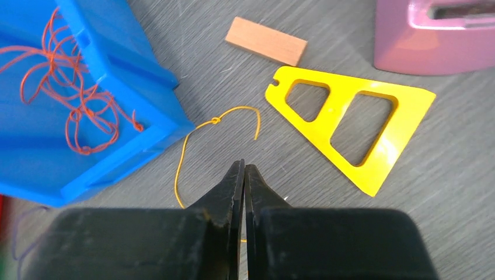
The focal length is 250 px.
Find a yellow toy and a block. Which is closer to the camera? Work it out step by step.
Yellow toy: at (411, 99), depth ≈ 19.9 cm
Block: at (262, 40), depth ≈ 23.7 cm
Compare the depths: 19.9 < 23.7
Answer: yellow toy
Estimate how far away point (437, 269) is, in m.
0.206
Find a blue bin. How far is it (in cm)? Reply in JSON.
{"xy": [50, 176], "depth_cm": 23.8}
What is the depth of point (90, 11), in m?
0.186
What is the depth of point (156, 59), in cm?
27.8
